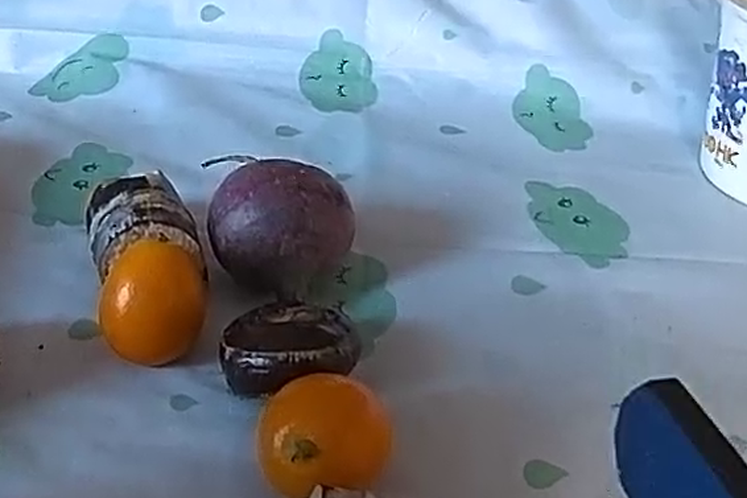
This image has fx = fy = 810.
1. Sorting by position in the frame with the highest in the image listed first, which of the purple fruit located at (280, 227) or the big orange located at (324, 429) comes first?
The purple fruit.
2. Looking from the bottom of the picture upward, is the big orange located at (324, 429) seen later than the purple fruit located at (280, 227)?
No.
